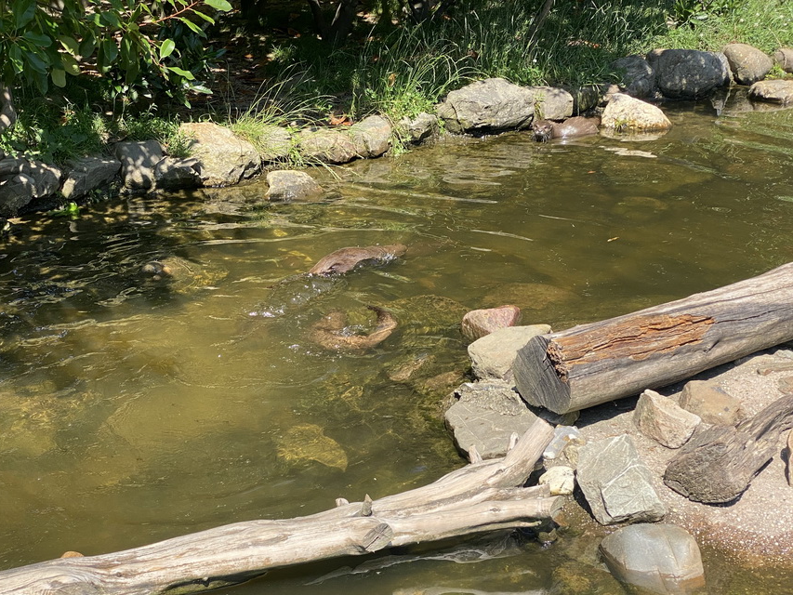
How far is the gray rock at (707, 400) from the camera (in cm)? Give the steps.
Endpoints: (684, 385), (737, 421)
True span ≈ 36.3 cm
Span in pixels = √((737 − 684)² + (421 − 385)²) = 64 px
Focal length ≈ 820 px
Depth = focal length × true span / span in pixels = 820 × 36.3 / 64 = 465.1 cm
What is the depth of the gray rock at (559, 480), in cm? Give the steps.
Endpoints: (538, 481), (574, 481)
True span ≈ 19.5 cm
Span in pixels = 574 − 538 = 36 px
Depth = focal length × true span / span in pixels = 820 × 19.5 / 36 = 444.2 cm
